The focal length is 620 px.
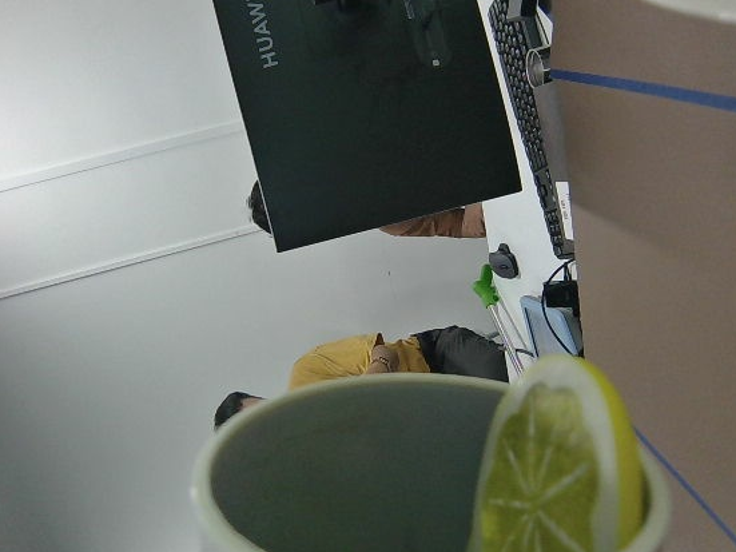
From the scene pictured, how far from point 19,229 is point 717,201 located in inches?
103.60

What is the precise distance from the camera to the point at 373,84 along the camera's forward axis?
2.447ft

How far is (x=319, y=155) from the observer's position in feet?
2.43

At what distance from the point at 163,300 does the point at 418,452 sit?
270.0 cm

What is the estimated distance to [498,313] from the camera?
1.50m

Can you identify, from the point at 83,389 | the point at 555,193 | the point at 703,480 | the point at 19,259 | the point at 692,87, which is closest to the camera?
the point at 692,87

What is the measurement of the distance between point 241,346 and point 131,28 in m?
1.41

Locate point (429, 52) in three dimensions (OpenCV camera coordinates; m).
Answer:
(0.076, -0.275, 0.755)

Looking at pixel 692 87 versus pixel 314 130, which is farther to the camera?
pixel 314 130

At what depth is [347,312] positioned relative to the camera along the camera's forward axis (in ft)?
9.42

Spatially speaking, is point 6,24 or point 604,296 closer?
point 604,296

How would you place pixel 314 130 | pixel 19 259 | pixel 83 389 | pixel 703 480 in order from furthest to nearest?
pixel 83 389 → pixel 19 259 → pixel 314 130 → pixel 703 480

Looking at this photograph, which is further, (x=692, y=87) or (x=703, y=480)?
(x=703, y=480)

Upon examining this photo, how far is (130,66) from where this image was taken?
2358mm

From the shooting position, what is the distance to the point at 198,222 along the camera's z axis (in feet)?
8.56

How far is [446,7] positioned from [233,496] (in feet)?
2.44

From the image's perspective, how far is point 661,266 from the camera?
57.1cm

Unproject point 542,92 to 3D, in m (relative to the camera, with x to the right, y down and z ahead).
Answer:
(0.226, -0.237, 0.797)

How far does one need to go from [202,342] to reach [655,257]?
2.46m

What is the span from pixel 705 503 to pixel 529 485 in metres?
0.59

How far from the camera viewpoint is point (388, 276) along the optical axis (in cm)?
284.4

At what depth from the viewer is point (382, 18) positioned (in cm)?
74.8

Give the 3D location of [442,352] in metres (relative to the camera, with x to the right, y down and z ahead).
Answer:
(0.243, 0.248, 2.016)
